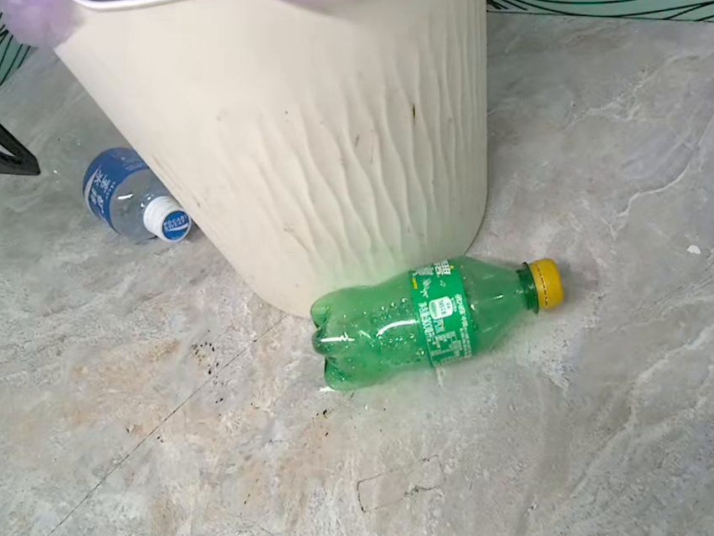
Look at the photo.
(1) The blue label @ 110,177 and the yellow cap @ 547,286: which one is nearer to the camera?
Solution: The yellow cap.
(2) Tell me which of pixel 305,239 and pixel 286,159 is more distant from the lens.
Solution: Pixel 305,239.
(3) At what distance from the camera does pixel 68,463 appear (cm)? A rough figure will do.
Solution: 41 centimeters.
